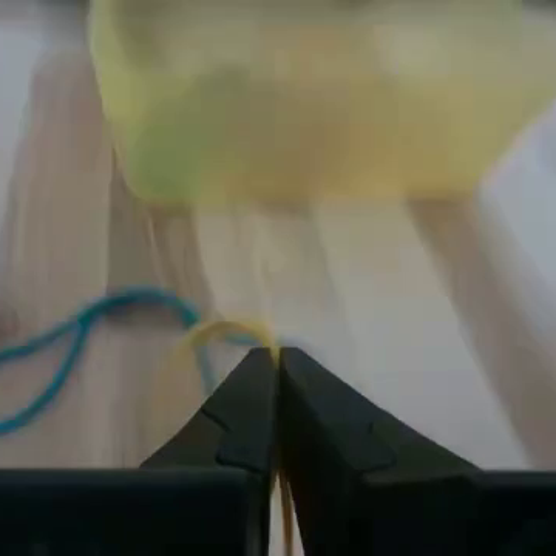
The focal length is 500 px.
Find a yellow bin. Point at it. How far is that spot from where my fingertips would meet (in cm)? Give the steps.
Where the fingertips would meet: at (277, 367), depth: about 10.9 cm
Yellow bin: at (281, 99), depth: about 17.6 cm
Ahead = object depth - fingertip depth = 17.6 - 10.9 = 6.7 cm
Right of the fingertips: about 0.8 cm
Down from the fingertips: about -8.2 cm
Total distance = sqrt(ahead^2 + right^2 + down^2) = sqrt(6.7^2 + 0.8^2 + (-8.2)^2) = 10.6 cm
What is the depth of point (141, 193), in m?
0.214
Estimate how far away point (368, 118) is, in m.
0.188
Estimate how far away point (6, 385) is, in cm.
16.0
